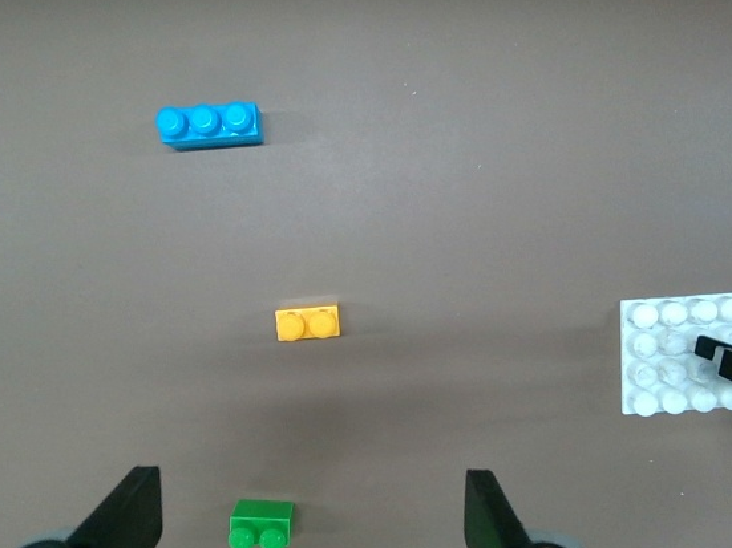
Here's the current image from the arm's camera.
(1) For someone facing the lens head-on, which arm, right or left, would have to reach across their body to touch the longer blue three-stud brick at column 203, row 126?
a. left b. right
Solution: a.
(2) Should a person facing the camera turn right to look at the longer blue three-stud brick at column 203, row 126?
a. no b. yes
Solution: b.
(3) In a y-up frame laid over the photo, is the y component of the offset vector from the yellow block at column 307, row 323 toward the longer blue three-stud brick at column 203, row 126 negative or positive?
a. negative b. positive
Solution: b.
